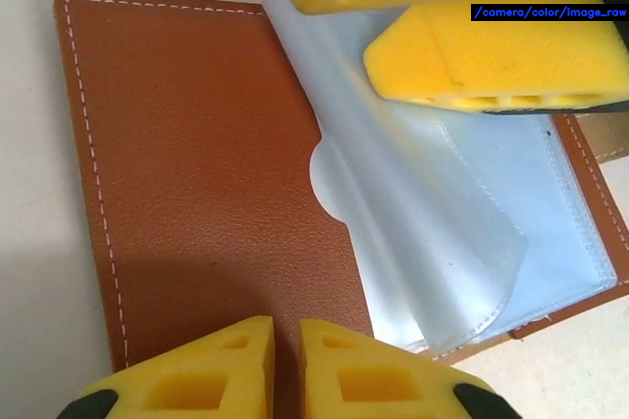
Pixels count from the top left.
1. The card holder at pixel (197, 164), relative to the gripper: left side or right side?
Left
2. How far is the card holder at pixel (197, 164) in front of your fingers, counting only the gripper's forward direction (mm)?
Roughly 22 mm
